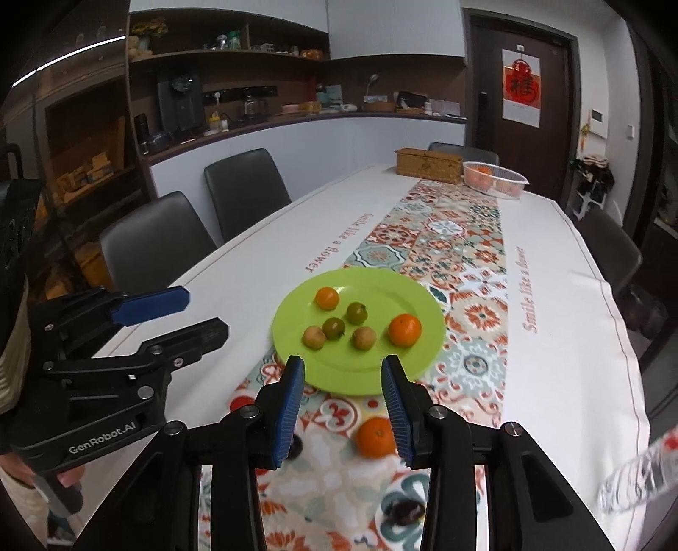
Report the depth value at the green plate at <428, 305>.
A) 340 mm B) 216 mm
A
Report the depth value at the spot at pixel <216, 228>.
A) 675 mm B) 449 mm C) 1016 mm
C
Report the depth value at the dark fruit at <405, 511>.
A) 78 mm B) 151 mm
B
